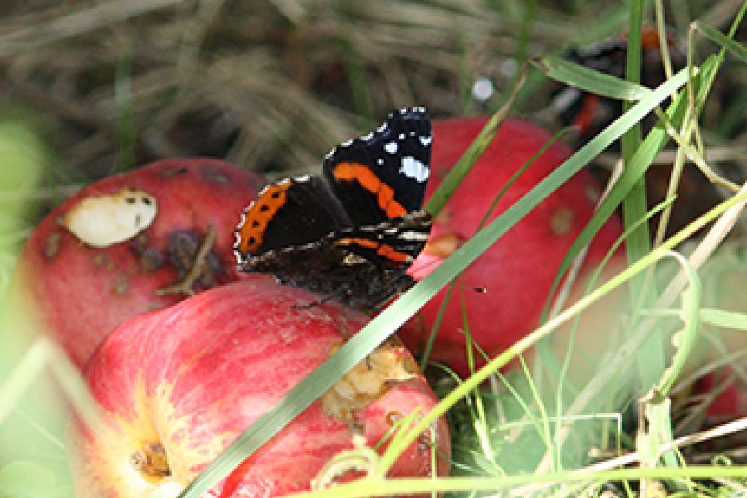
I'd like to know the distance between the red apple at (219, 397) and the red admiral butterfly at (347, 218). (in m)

0.050 m

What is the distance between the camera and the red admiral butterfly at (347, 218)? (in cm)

28.9 cm

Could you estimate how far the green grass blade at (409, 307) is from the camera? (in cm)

25.5 cm

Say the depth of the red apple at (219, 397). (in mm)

261 mm

